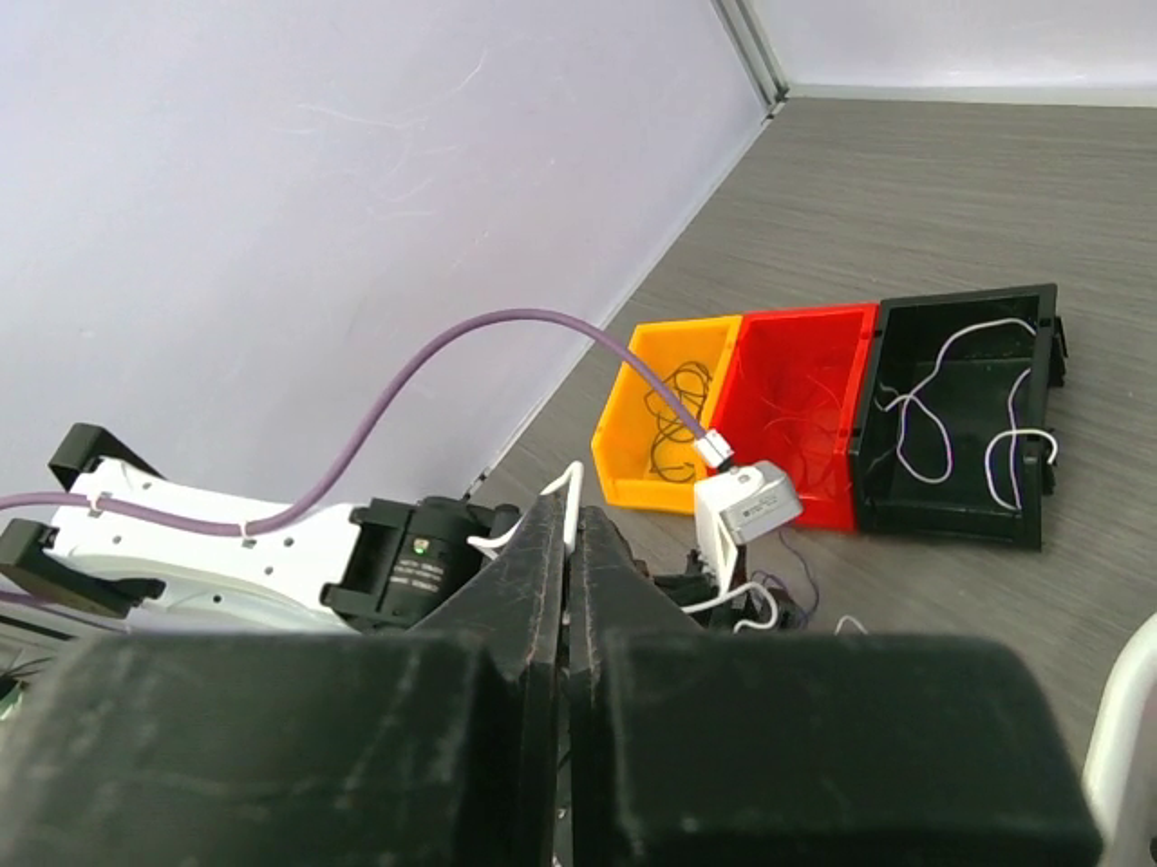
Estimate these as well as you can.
Prompt: What's the distance between the black bin @ (1018, 353) and the yellow bin @ (648, 465) in centimeters? Just the number.
Response: 33.4

Prompt: Can u tell how long the black bin @ (1018, 353) is
(Unit: centimeters) Just the number.
Response: 17.9

Prompt: Which has the lower depth value, the yellow bin @ (648, 465) or the black bin @ (1018, 353)?
Response: black bin

